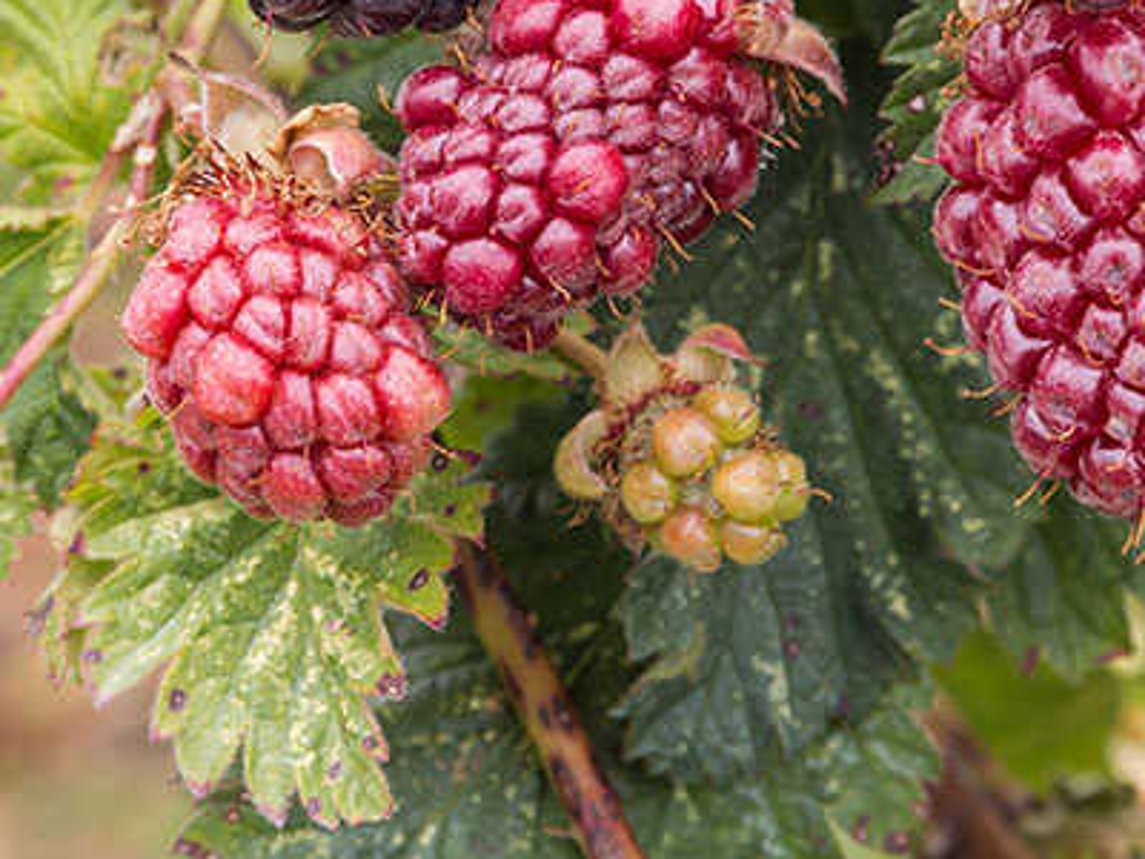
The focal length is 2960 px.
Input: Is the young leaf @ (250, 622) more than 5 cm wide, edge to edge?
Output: nope
